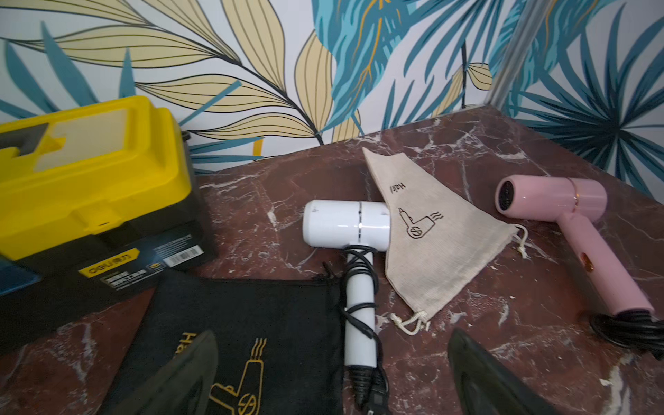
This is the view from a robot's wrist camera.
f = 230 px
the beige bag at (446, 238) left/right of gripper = right
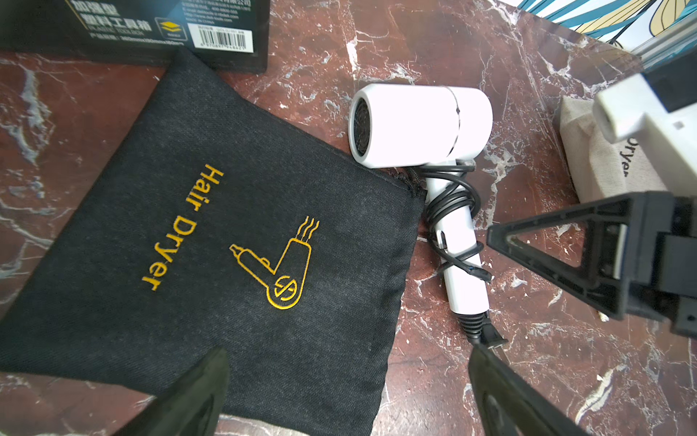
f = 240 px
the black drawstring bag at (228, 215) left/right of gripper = left
